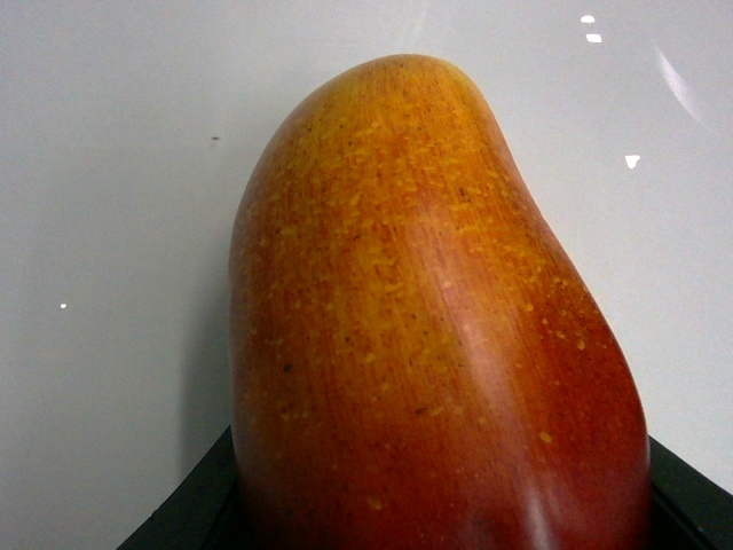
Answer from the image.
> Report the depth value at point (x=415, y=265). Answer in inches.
About 2.4 inches from the camera.
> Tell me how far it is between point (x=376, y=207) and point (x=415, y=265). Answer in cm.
Straight line: 1.0 centimeters.
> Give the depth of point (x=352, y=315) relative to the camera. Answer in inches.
Around 2.3 inches.
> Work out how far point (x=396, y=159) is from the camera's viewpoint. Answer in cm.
Depth: 6.6 centimeters.
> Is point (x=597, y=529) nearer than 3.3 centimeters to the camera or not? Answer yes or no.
No.
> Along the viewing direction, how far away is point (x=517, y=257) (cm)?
Around 6.5 centimeters.
